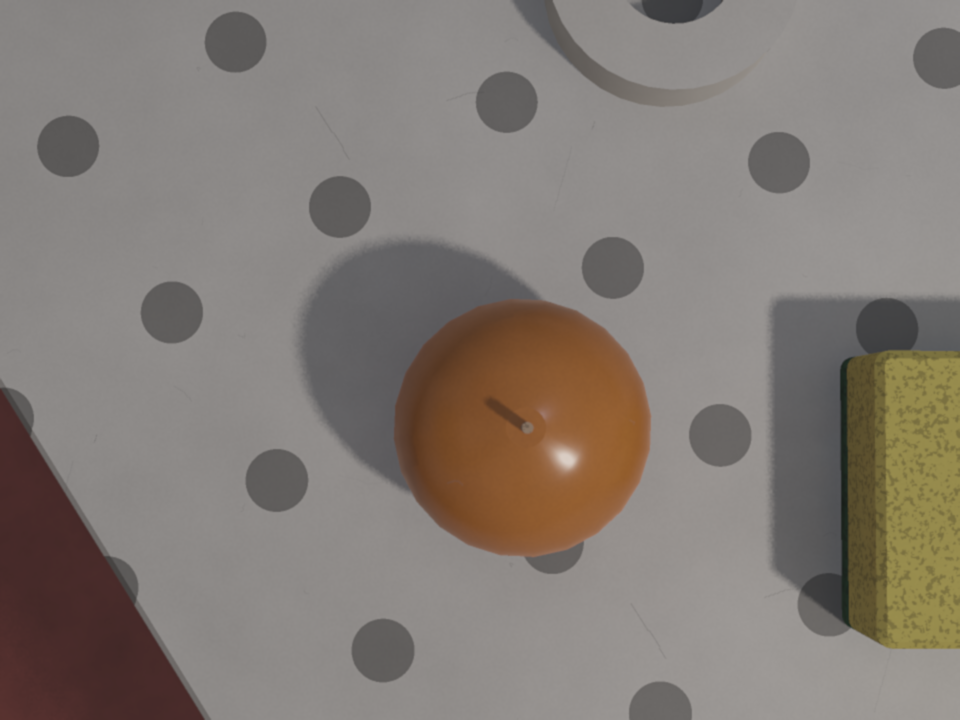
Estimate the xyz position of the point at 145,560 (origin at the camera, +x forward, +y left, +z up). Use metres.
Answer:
(0.357, 0.090, -0.054)

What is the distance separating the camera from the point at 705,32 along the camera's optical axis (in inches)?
13.58

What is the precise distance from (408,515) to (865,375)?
124mm

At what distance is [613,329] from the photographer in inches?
14.19

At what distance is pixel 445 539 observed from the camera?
14.08 inches

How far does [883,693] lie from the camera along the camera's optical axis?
356mm

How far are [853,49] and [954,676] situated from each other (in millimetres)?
171

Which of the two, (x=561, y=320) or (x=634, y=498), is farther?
(x=634, y=498)

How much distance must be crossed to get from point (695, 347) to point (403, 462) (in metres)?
0.091

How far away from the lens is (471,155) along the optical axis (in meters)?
0.363

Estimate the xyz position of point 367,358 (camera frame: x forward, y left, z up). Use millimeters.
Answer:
(360, 30, 0)

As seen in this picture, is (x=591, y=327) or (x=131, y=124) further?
(x=131, y=124)

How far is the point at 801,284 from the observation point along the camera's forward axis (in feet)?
1.184

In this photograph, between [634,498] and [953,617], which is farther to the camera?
[634,498]

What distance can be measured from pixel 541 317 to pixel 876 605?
108mm

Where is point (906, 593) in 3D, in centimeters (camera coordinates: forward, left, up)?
(32.3, -10.3, -5.7)

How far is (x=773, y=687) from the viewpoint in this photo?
35.6 cm

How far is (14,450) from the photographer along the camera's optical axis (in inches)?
46.58

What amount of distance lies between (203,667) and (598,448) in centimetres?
12.9

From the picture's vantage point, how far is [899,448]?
32.4cm

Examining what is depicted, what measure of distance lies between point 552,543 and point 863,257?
0.399ft
